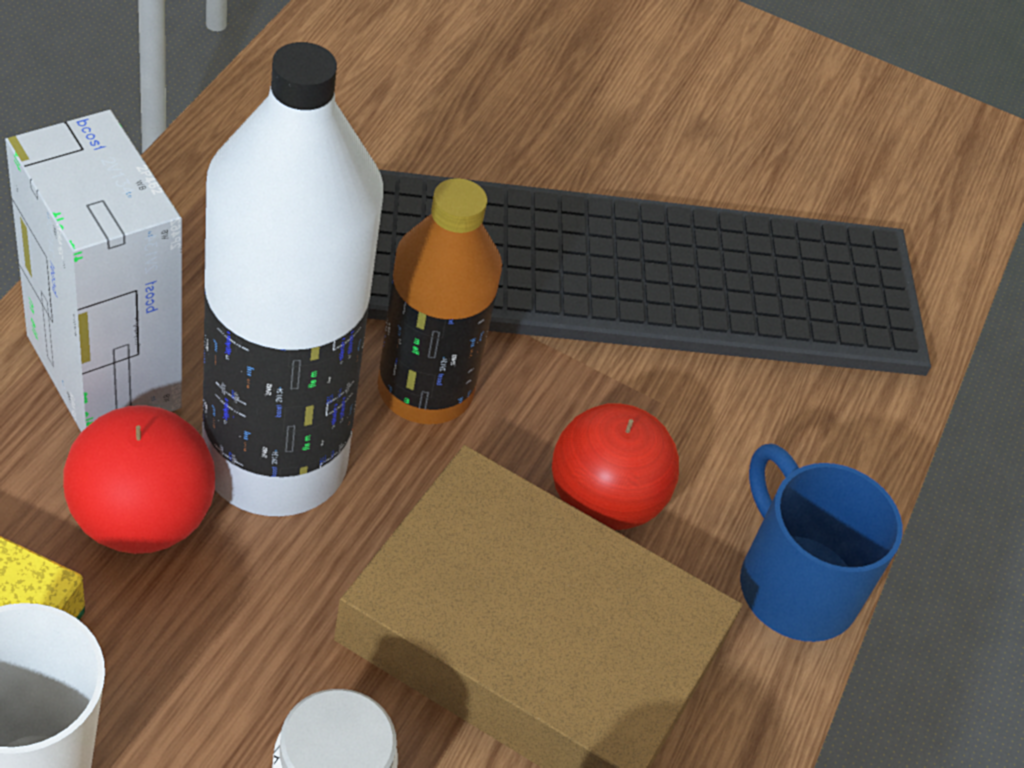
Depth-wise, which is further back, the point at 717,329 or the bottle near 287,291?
The point at 717,329

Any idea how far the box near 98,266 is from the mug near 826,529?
18 inches

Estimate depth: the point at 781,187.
49 inches

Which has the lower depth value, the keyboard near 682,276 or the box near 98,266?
The box

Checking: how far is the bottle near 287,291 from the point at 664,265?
15 inches

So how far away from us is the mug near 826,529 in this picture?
40 inches

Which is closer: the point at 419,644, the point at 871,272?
The point at 419,644

